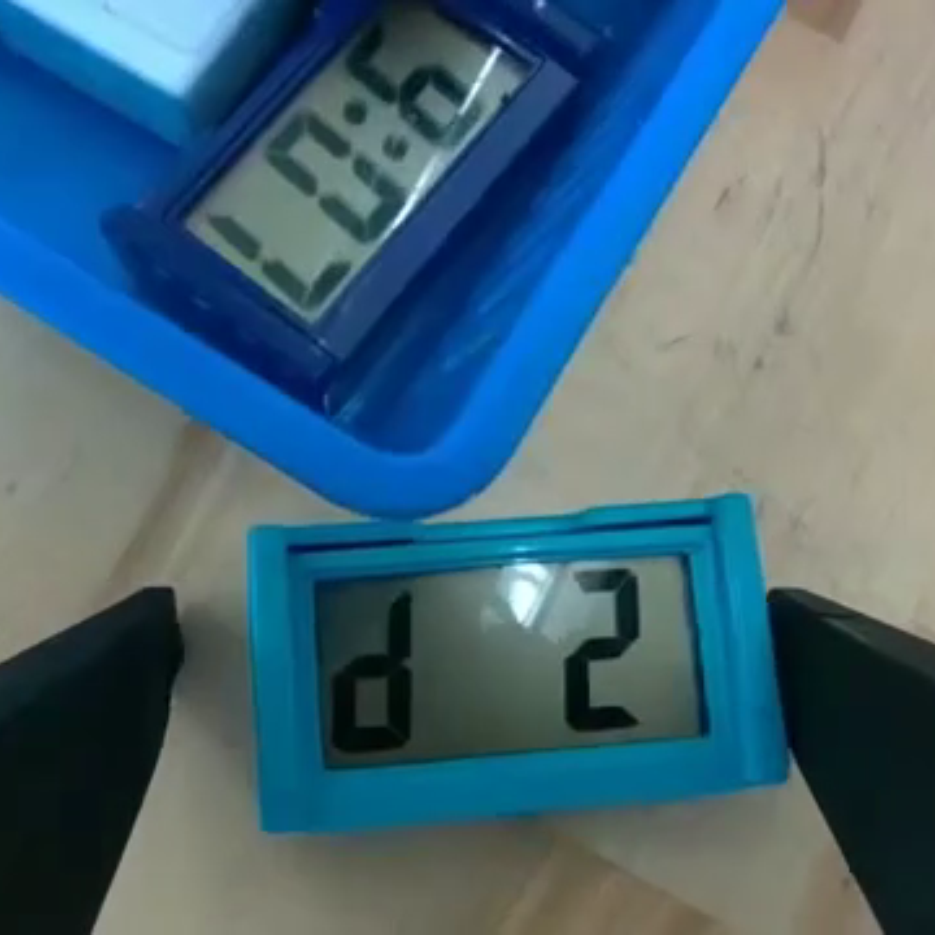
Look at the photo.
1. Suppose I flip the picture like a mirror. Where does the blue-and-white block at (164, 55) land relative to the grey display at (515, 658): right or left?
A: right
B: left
A
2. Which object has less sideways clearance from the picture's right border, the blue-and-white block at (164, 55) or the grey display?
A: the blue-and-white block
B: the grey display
B
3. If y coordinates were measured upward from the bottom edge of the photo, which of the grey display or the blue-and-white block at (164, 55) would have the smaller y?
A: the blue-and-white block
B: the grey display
B
